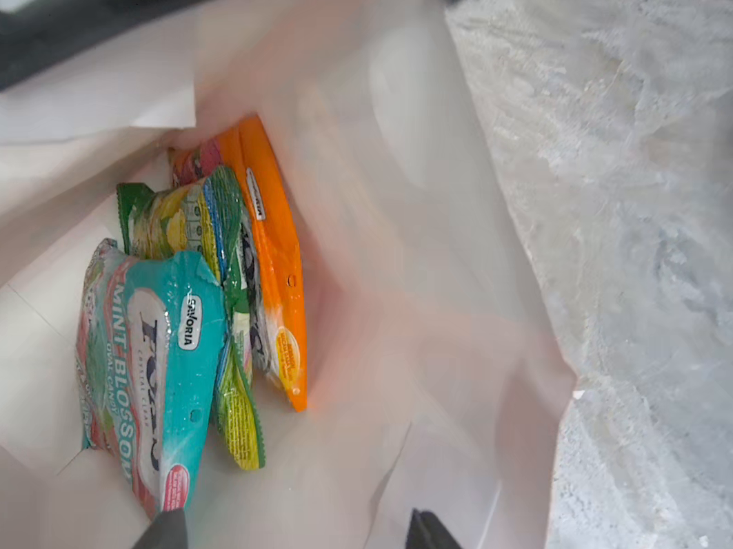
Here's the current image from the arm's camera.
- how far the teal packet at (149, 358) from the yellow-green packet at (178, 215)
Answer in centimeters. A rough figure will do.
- 7 cm
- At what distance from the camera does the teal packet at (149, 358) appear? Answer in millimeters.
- 202 mm
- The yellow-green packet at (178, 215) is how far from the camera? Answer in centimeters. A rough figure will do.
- 22 cm
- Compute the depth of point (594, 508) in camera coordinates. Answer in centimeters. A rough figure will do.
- 28 cm
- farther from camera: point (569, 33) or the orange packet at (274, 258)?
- Point (569, 33)
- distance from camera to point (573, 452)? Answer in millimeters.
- 291 mm
